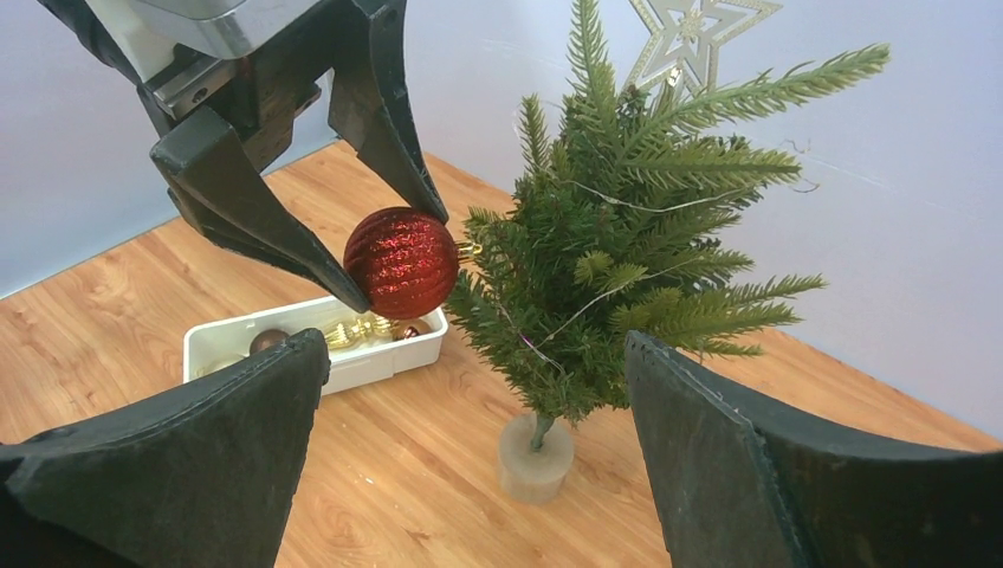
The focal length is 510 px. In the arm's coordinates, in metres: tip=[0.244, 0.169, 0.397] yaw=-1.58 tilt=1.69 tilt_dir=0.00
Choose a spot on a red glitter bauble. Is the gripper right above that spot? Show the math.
Red glitter bauble: at (402, 253)
Spot straight below the gripper: below the picture
Offset right in the picture ≈ -0.035 m
Offset up in the picture ≈ 0.086 m
Picture right, in the arm's axes = (cos(yaw), sin(yaw)) = (cos(-1.58), sin(-1.58)) = (-0.009, -1.000)
Picture up, in the arm's axes = (-sin(yaw), cos(yaw)) = (1.000, -0.009)
Move = offset right * picture right + offset up * picture up = -0.035 * (-0.009, -1.000) + 0.086 * (1.000, -0.009) = (0.086, 0.034) m
New position = tip + move = (0.244, 0.169) + (0.086, 0.034) = (0.330, 0.203) m
Distance to move = sqrt(0.086^2 + 0.034^2) = 0.092 m
Lined up (within 0.02 m)? 0.092 >= 0.02, so no
